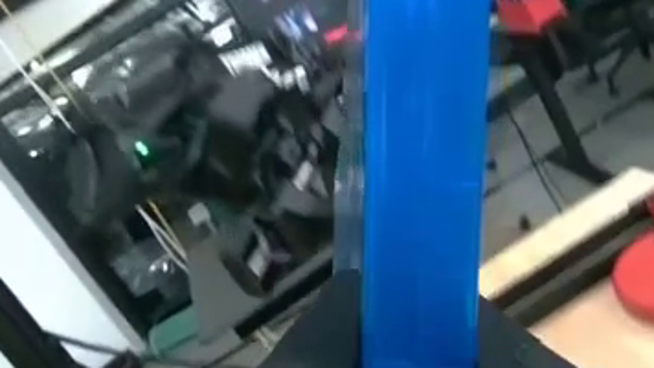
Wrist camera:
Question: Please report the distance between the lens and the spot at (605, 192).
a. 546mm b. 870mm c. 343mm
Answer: b

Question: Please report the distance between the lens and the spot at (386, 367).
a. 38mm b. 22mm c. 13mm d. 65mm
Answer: d

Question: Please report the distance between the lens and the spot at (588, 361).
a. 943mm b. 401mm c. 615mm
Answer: c

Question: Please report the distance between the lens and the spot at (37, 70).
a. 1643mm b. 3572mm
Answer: b

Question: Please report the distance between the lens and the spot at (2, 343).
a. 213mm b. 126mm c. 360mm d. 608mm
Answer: d

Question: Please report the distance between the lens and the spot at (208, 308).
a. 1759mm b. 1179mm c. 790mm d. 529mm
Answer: b

